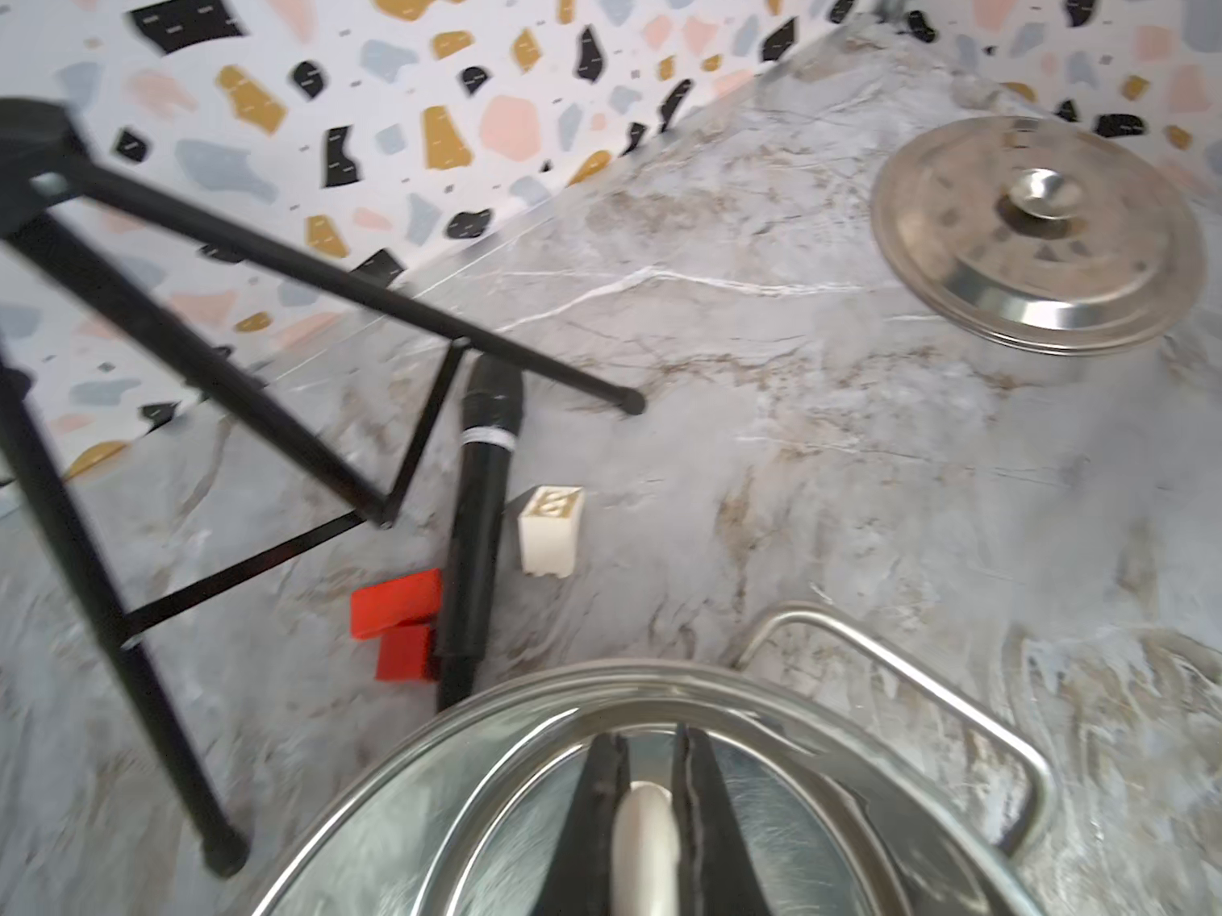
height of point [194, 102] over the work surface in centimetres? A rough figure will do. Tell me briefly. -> Its height is 16 cm.
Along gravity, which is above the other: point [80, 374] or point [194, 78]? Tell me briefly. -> Point [194, 78] is higher.
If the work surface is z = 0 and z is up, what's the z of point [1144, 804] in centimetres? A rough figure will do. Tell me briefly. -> It's 0 cm up.
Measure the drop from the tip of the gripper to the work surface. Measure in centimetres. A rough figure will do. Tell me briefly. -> The drop is 25 cm.
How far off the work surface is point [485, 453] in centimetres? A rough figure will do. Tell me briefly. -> Its height is 3 cm.
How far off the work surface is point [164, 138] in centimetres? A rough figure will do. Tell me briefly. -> It's 15 cm up.
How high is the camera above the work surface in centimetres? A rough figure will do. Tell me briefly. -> The camera is at 36 cm.
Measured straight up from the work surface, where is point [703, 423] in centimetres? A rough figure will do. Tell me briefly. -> It's 0 cm up.
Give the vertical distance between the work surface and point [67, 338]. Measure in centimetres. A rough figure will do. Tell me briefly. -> It's 8 cm up.
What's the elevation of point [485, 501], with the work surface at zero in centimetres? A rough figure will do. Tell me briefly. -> Its height is 3 cm.
